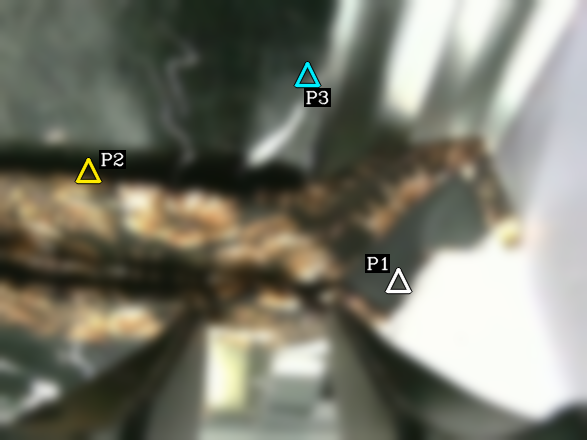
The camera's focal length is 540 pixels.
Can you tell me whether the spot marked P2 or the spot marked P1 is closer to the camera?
spot marked P2
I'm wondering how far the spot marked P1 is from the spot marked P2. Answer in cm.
8.0
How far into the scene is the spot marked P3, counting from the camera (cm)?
9.0
